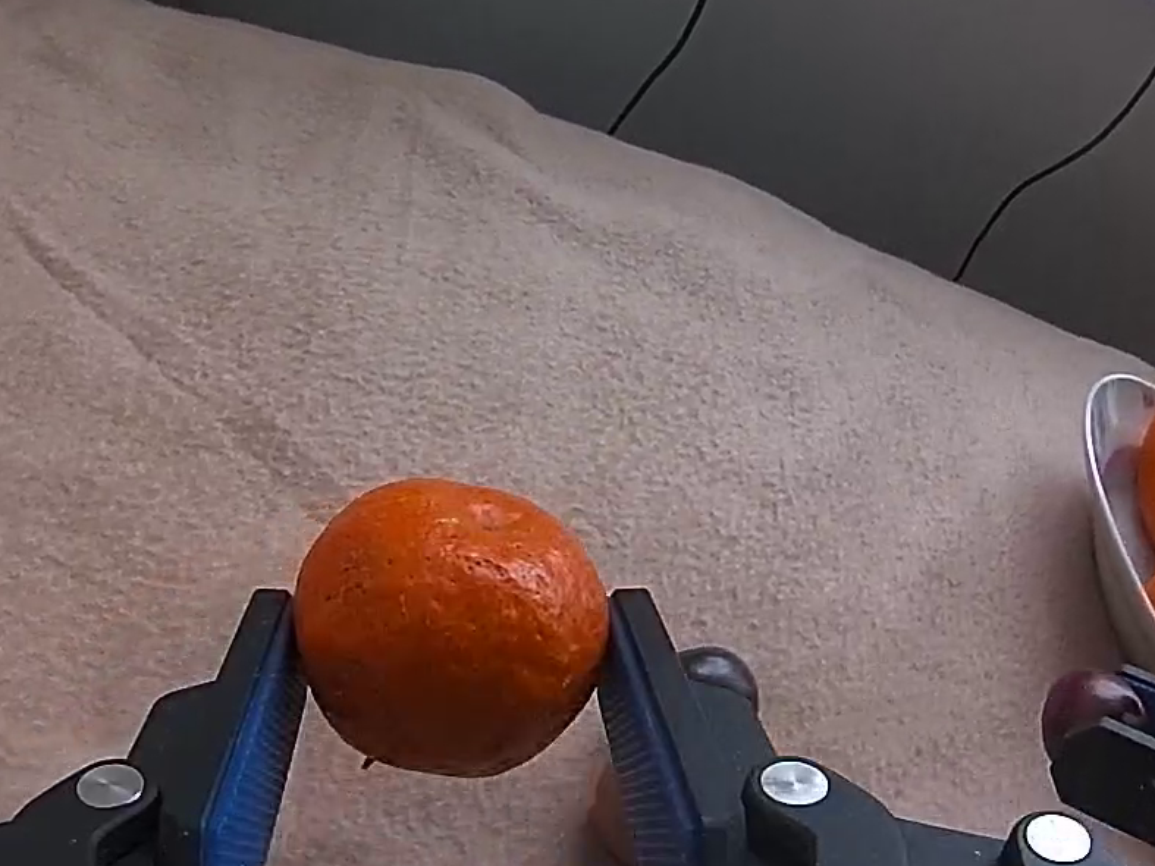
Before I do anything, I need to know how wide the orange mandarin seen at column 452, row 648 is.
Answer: About 39 mm.
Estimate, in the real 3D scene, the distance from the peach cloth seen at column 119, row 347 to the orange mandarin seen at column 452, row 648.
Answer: About 125 mm.
